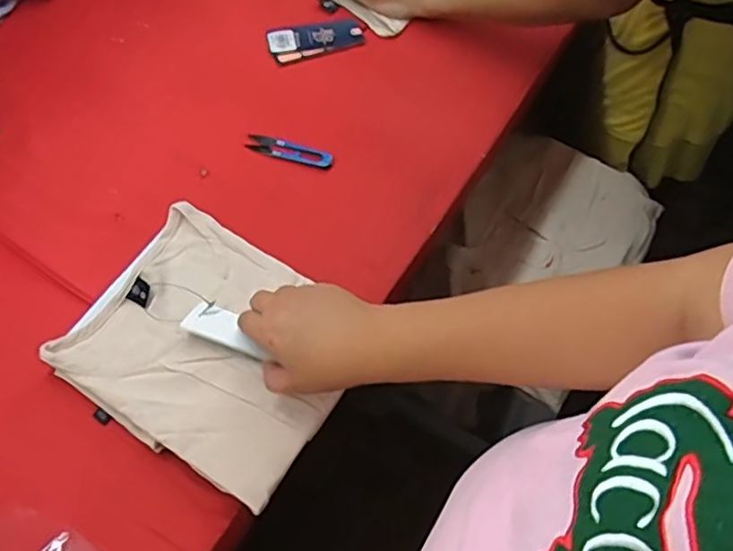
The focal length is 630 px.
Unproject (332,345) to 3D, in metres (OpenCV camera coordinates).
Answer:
(-0.027, 0.055, 0.493)

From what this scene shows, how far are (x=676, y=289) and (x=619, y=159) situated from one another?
2.347ft

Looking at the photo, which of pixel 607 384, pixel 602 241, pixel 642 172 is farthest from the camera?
pixel 642 172

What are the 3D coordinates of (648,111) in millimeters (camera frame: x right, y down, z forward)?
(415, -241, 928)

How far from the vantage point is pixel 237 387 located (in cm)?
58.2

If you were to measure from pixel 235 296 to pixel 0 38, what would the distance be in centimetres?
48.3

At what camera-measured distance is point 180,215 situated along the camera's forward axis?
2.180 ft

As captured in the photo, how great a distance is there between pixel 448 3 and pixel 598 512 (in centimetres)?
70.3

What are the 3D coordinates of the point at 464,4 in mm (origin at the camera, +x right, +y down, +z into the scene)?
(122, -337, 787)

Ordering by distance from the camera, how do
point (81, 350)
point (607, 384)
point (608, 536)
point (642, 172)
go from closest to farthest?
point (608, 536) < point (607, 384) < point (81, 350) < point (642, 172)

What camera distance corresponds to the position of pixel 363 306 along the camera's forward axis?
0.51 metres

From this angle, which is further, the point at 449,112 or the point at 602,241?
the point at 602,241

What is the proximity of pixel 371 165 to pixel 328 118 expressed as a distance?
0.250 ft

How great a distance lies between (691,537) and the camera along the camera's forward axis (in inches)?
7.88

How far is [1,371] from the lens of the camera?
24.09 inches

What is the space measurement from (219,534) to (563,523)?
400mm

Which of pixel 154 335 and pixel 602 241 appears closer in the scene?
pixel 154 335

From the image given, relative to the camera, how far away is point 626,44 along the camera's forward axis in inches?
35.16

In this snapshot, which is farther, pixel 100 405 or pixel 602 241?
pixel 602 241

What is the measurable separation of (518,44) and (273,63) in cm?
30.8

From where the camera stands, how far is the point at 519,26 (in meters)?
0.78

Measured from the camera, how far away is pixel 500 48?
793mm

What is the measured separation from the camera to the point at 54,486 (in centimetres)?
55.9
